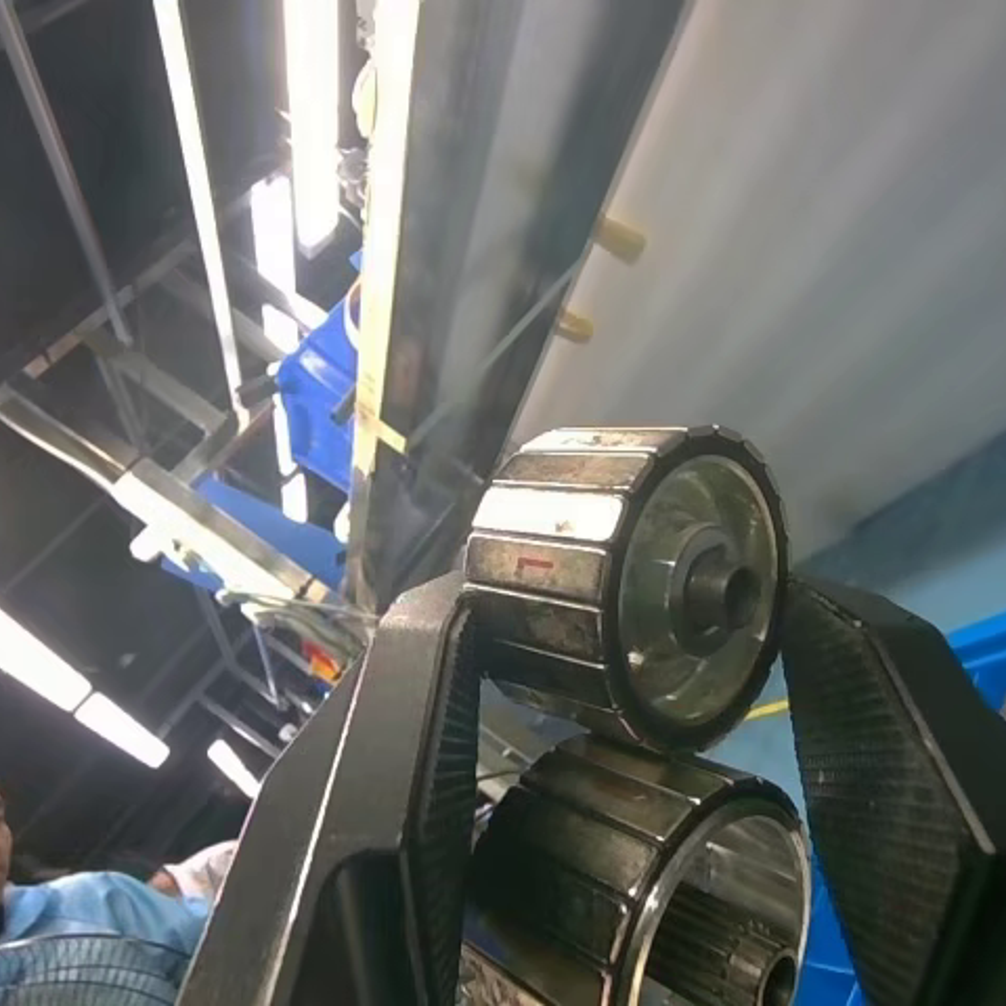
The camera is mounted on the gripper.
What's the actual width across the shiny ribbed metal roller located at (629, 560)? I need it in cm.
3.8 centimetres.
I want to know how far the shiny ribbed metal roller located at (629, 560) is from the camera. I need it in cm.
8.6 centimetres.
